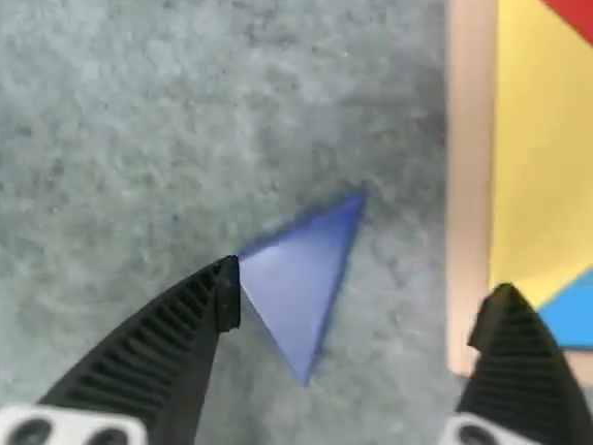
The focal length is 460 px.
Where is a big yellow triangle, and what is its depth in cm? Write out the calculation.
Position in the image: (543, 120)
Opposite edges: (540, 305), (548, 8)
Span in the image = sqrt((548 - 540)^2 + (305 - 8)^2) = 297 px
Physical span: about 7.7 cm
Depth = focal length * physical span / span in the image = 460 * 7.7 / 297 = 11.9 cm
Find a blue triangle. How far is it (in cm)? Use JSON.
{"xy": [290, 274], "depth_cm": 15.1}
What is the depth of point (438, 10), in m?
0.12
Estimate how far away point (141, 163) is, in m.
0.15
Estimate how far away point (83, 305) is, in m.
0.17
